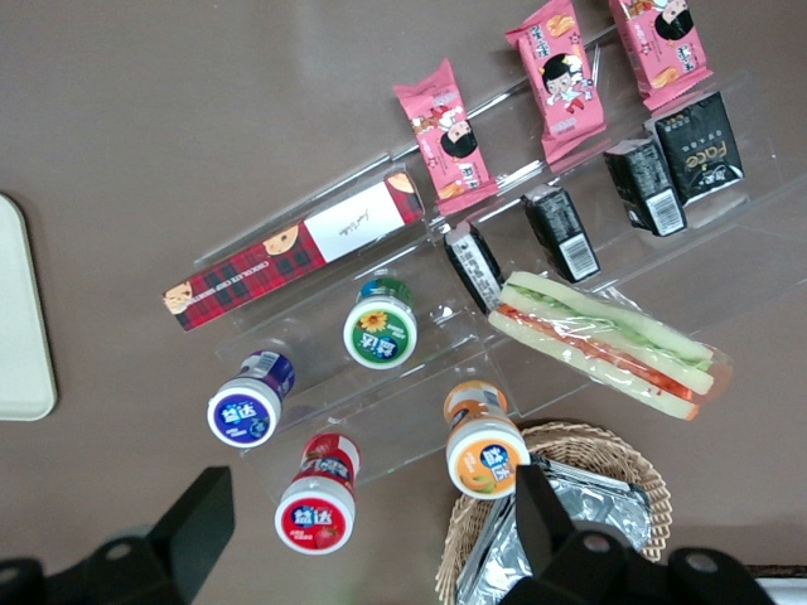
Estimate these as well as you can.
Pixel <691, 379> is 25.3 centimetres above the tabletop.
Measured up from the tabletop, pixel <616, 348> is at 22.3 centimetres.
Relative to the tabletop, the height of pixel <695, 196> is 11.8 centimetres.
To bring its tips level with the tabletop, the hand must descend 37.9 centimetres.
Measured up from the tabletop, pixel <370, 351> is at 17.1 centimetres.
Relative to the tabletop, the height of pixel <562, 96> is 6.8 centimetres.
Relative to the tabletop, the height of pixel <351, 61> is 0.0 centimetres.
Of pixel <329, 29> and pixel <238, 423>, pixel <238, 423> is higher.
